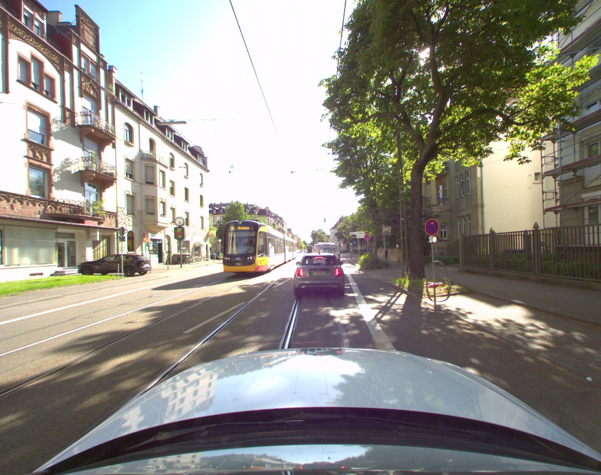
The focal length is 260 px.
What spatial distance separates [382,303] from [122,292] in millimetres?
10664

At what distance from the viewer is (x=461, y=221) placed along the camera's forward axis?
79.4 ft

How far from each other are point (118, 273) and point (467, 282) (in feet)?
64.8

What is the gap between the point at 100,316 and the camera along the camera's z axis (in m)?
6.77

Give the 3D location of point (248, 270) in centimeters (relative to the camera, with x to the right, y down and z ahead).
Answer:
(-321, 209, 1642)

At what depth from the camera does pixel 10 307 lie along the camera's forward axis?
30.4 feet

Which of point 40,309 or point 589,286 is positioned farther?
point 40,309

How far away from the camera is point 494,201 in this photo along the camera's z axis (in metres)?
21.4

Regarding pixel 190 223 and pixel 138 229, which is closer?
pixel 138 229

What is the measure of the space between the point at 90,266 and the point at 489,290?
23010mm

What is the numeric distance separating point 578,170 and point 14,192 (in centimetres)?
3176

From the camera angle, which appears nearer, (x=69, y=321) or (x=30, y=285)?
(x=69, y=321)

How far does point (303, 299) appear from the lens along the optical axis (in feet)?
26.3

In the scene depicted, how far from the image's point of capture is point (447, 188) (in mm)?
27417

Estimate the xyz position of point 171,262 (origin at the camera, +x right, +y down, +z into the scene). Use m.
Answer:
(-15.82, 3.18, 33.45)

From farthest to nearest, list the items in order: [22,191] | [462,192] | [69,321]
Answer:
1. [462,192]
2. [22,191]
3. [69,321]

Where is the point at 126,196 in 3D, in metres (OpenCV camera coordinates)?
(-16.57, -3.79, 26.41)

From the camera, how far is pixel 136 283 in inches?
628

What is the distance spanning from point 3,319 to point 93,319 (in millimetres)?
2838

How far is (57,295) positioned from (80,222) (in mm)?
11644

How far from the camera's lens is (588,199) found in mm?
12719

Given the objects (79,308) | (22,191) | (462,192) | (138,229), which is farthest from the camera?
(138,229)

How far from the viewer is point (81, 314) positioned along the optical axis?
723cm
